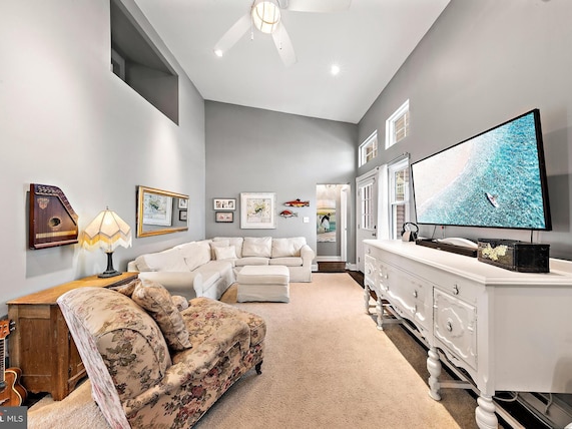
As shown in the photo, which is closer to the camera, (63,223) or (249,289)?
(63,223)

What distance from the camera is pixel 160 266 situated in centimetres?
319

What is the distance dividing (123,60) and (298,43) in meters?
2.76

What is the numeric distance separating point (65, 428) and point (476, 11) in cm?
425

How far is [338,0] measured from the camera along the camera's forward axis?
73.9 inches

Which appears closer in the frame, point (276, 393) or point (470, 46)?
point (276, 393)

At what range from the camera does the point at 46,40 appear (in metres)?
2.04

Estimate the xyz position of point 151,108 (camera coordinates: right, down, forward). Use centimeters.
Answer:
(-192, -151, 366)

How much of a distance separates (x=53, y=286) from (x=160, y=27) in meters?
3.54

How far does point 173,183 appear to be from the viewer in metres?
4.42

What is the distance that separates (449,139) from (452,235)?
966 mm

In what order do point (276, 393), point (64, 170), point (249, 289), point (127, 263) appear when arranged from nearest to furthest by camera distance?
point (276, 393)
point (64, 170)
point (127, 263)
point (249, 289)

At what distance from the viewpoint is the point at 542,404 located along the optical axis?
1.62m

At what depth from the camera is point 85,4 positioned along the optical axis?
2438 mm

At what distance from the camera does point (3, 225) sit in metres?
1.73

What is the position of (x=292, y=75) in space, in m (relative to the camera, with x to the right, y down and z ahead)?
(0.09, -2.31, 4.35)

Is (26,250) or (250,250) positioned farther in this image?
(250,250)

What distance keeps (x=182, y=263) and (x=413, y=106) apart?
3.84 metres

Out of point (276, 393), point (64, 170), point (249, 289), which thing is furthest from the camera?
point (249, 289)

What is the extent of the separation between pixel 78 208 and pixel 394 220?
4306 millimetres

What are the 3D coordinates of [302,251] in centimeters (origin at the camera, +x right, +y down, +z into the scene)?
(31, 74, 523)

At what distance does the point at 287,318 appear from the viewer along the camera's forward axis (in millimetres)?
3215

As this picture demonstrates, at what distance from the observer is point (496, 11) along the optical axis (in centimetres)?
207
